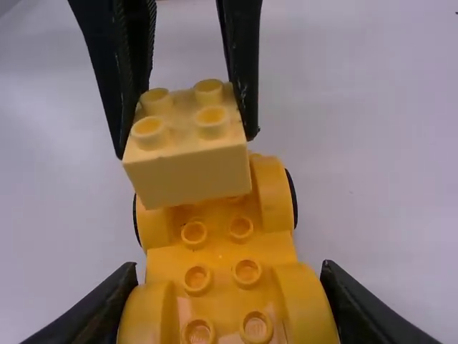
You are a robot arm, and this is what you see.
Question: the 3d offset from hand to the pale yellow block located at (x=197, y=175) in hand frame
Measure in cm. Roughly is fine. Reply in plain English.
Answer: The fingertips will meet the pale yellow block after a gripper-frame move of 1 cm left, 4 cm up and 0 cm back.

